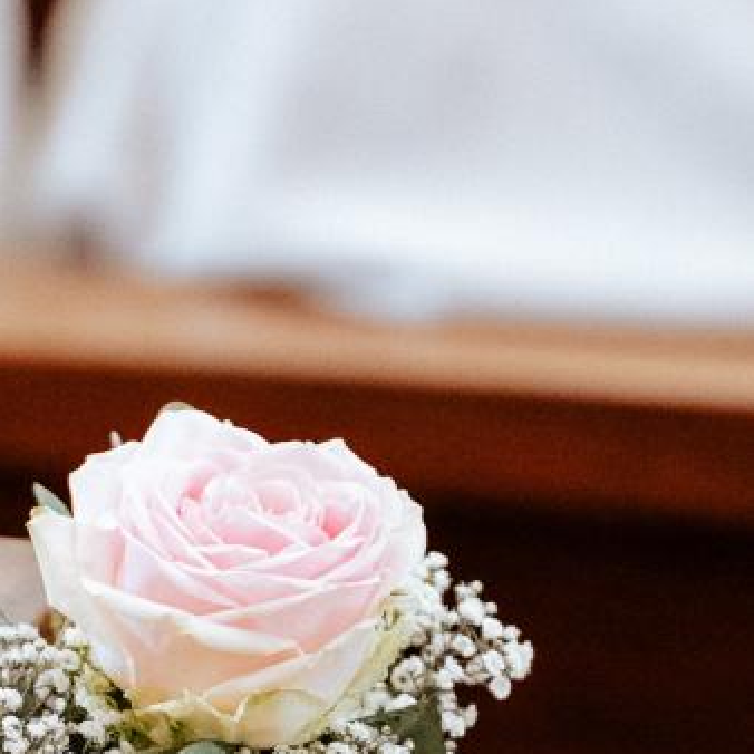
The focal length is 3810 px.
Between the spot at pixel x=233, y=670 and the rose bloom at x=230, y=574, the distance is 1.5 centimetres.
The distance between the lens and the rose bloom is 58.0 centimetres.
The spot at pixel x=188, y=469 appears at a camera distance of 59.8 centimetres.
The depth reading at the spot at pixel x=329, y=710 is 59.0 centimetres.
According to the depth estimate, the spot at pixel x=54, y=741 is 59.4 centimetres from the camera.
